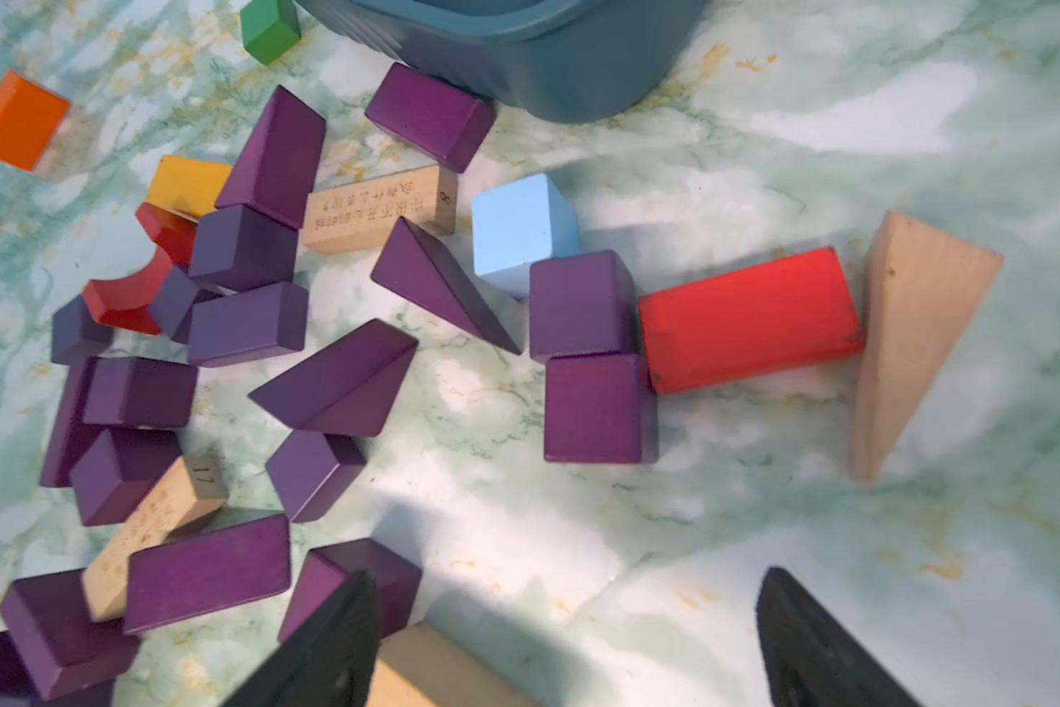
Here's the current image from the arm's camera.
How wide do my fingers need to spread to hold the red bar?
1.2 inches
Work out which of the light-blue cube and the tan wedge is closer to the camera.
the tan wedge
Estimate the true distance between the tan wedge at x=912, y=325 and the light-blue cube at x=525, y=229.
4.4 inches
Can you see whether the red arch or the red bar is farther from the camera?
the red arch
